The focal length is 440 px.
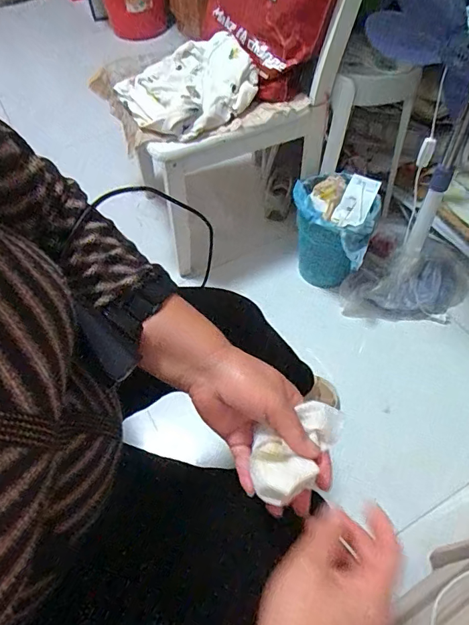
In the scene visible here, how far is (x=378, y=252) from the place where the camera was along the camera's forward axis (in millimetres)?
1180

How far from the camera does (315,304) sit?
3.993ft

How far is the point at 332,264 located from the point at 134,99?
585mm

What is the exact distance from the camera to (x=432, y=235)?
46.49 inches

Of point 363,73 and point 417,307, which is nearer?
point 363,73

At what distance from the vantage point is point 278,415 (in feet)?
1.225

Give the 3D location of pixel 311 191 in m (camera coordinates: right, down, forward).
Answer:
(0.184, -0.290, 1.052)

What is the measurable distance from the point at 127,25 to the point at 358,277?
5.466ft

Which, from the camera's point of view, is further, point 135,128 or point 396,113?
point 396,113

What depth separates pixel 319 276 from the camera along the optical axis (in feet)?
3.806

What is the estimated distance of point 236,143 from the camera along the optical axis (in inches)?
38.06

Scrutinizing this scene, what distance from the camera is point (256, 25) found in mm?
953

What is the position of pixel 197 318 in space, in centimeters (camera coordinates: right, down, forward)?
(-3.2, 0.6, 38.4)

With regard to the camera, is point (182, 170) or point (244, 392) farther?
point (182, 170)

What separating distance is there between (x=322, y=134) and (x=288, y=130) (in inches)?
3.82

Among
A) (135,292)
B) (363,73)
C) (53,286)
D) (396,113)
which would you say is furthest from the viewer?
(396,113)

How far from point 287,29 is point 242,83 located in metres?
0.136

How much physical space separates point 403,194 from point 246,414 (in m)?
1.043

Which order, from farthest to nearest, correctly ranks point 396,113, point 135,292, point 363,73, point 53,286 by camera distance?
point 396,113 > point 363,73 > point 135,292 > point 53,286

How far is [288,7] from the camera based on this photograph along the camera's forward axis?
881mm

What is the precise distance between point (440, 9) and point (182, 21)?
5.142 ft

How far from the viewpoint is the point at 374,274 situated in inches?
44.32

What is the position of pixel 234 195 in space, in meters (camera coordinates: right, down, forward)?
(-0.001, -0.364, 1.375)
